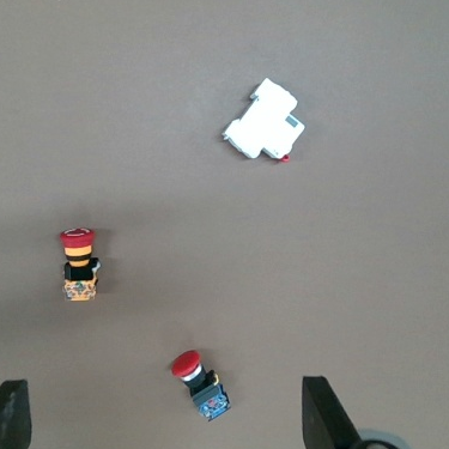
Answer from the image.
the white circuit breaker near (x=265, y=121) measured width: 6.3 cm.
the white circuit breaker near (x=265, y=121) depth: 49.3 cm.
